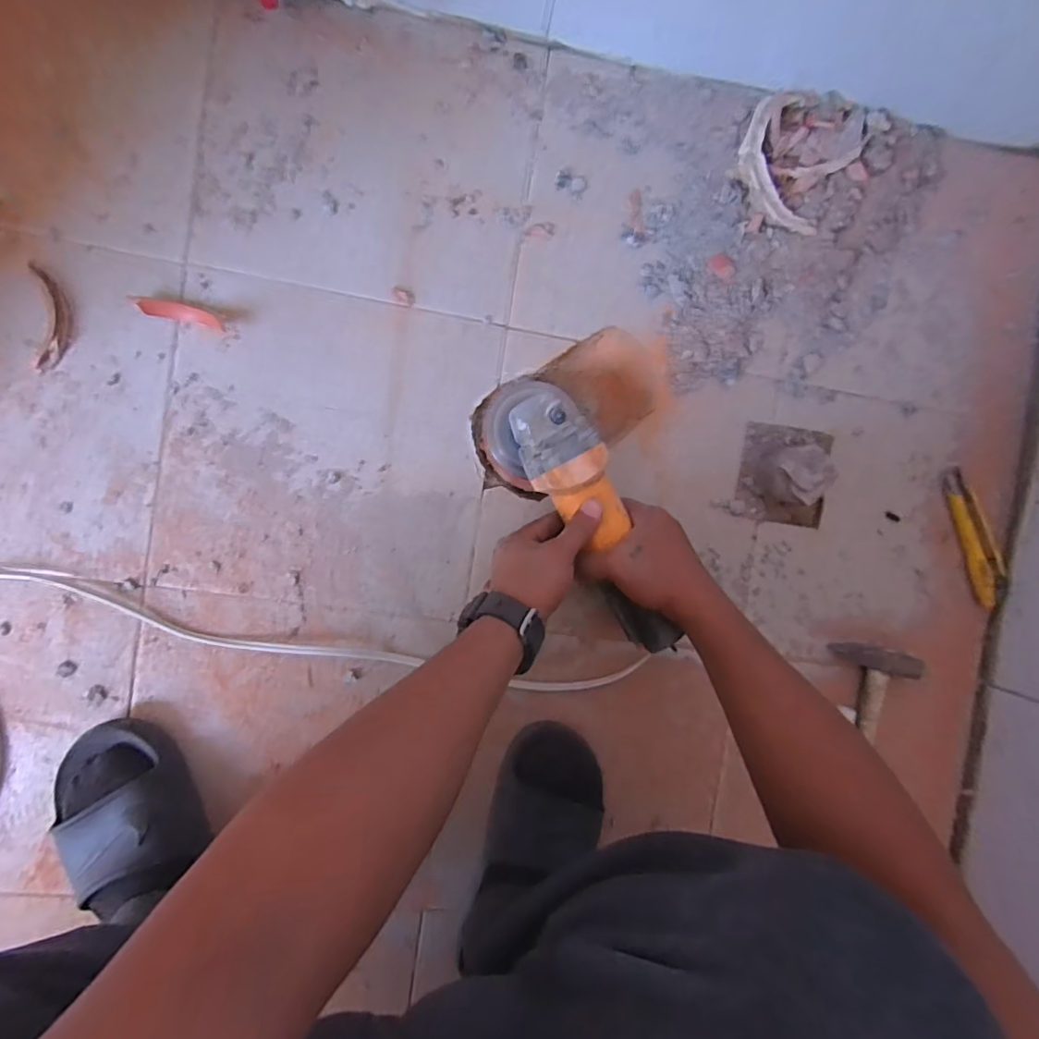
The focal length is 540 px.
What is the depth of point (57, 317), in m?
0.475
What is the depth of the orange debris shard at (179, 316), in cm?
49.1
